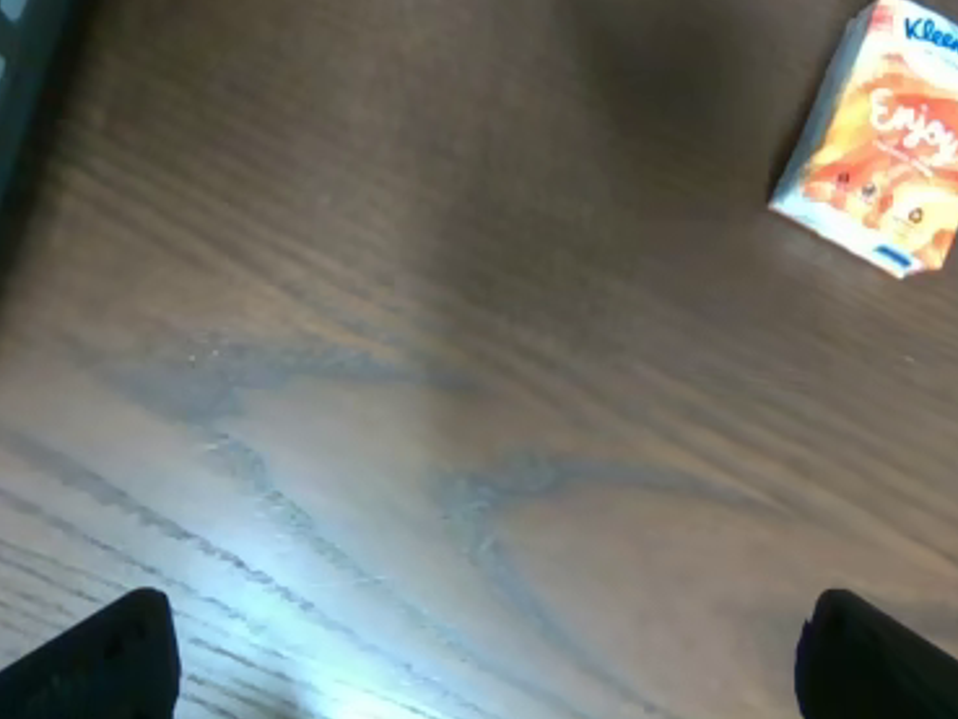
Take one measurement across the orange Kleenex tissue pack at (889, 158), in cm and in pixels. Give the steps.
Actual span ≈ 7.5 cm
Edge pixels: (848, 249), (951, 22)
Span in pixels = √((951 − 848)² + (249 − 22)²) = 249 px
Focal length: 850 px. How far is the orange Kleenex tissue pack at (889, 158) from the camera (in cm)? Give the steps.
Depth = focal length × actual span ÷ span in pixels = 850 × 7.5 ÷ 249 = 25.6 cm
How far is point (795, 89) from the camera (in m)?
0.28
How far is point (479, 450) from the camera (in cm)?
26.4
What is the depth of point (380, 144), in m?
0.27
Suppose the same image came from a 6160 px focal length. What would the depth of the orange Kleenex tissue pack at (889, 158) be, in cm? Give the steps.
Depth = focal length × actual span ÷ span in pixels = 6160 × 7.5 ÷ 249 = 185.5 cm
